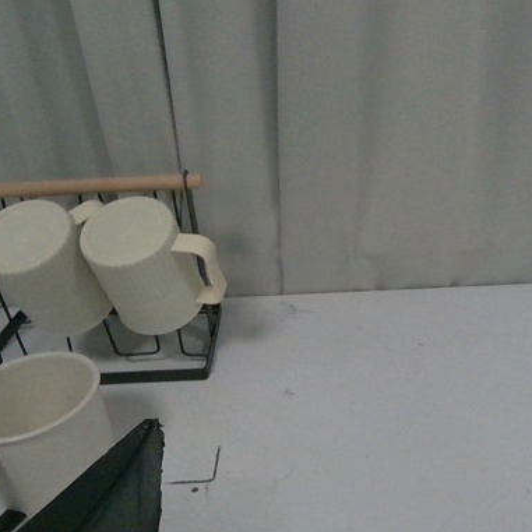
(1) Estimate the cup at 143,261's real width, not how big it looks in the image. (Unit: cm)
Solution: I'd put it at 8.7 cm.
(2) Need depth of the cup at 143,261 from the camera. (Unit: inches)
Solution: The cup at 143,261 sits about 16.6 in away.
